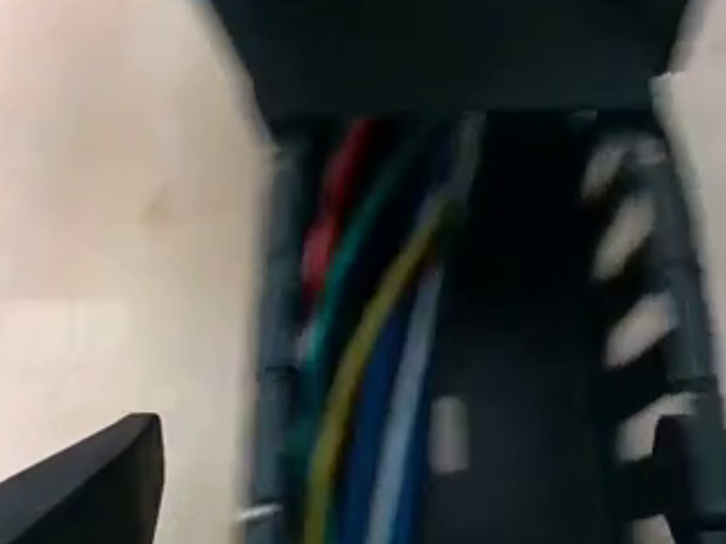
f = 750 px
range to pixel column 275, row 376: 93 mm
pixel column 256, row 42 depth estimate: 108 mm
more remote of pixel column 102, row 44 and pixel column 369, row 330: Pixel column 102, row 44
distance camera to pixel column 711, row 65: 165 mm
distance camera to pixel column 70, row 17: 171 mm
pixel column 365, row 190 distance from lens: 115 mm
3D distance between pixel column 102, row 44 and pixel column 70, row 17: 11 mm
